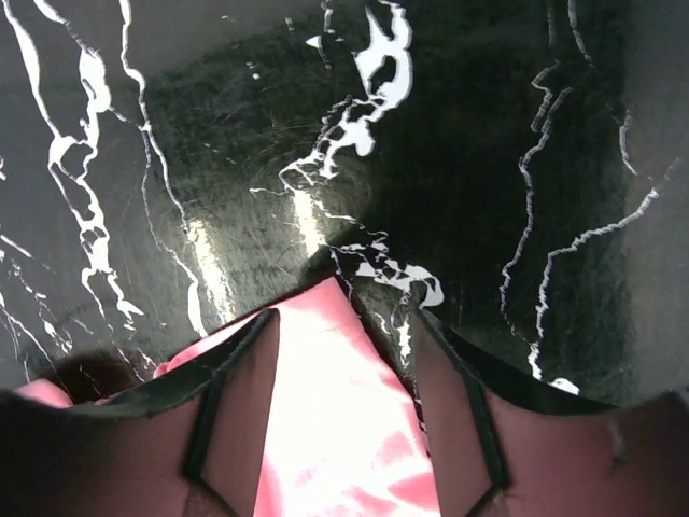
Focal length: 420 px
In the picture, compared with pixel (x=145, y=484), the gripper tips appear higher.
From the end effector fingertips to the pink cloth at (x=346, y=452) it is 0.069 metres.
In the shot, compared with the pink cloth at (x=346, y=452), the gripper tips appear higher.
